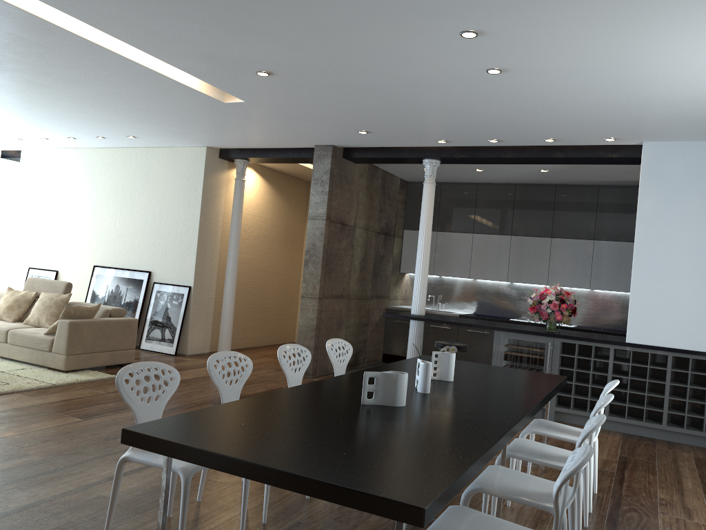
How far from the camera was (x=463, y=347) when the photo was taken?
6.85m

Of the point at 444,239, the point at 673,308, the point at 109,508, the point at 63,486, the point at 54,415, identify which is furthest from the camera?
the point at 444,239

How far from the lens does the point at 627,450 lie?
5.58 meters

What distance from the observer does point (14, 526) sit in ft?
9.81

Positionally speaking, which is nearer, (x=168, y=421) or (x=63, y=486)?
(x=168, y=421)

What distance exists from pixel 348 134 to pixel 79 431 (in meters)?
4.28

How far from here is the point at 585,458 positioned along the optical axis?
209 centimetres

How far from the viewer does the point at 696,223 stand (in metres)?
6.02

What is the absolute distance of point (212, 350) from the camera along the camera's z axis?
921cm

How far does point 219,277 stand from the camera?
922 centimetres

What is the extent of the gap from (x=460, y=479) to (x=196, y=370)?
6.05 m

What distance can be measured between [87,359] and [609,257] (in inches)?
278

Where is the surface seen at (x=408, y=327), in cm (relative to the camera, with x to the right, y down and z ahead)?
(88, 99, 966)

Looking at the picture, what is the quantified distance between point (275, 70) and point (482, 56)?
67.6 inches

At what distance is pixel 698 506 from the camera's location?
166 inches

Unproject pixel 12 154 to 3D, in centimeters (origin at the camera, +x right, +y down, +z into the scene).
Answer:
(-615, -200, 1104)

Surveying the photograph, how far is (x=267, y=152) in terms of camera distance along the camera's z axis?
862cm

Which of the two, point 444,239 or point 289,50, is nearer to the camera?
point 289,50

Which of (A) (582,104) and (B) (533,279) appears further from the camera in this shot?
(B) (533,279)

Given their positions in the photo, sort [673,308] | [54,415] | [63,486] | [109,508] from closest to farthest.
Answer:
[109,508] < [63,486] < [54,415] < [673,308]

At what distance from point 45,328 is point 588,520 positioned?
20.7 feet

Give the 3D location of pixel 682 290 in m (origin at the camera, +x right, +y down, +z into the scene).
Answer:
(3.26, 0.26, 6.04)

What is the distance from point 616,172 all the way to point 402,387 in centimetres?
607
